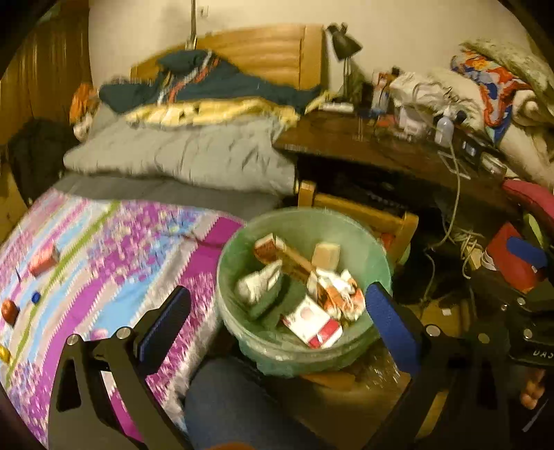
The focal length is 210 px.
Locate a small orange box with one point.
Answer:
(43, 259)

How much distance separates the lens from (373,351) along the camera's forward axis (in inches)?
24.78

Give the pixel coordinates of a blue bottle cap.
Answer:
(35, 297)

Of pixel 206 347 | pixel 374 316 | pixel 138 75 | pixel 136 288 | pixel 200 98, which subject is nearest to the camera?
pixel 374 316

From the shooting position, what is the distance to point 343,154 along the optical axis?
0.442 meters

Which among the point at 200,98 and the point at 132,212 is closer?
the point at 132,212

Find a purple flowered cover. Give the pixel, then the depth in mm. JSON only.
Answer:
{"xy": [114, 263], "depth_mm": 350}

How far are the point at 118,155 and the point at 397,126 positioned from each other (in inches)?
42.91

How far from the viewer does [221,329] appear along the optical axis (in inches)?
11.33

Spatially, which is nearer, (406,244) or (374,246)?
(374,246)

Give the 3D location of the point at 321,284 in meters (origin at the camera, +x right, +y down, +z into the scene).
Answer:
(0.070, 0.093, 0.339)

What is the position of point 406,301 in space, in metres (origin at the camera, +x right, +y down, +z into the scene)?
(0.535, 0.306, 0.739)

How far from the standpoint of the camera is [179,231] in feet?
1.340

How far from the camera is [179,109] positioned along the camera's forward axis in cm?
70.8

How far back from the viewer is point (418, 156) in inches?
18.39

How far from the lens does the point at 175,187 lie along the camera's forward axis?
55.3 cm

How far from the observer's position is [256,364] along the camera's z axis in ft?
0.848

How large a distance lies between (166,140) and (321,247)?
62.8cm

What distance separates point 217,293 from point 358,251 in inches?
9.40

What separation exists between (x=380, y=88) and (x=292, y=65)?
490mm
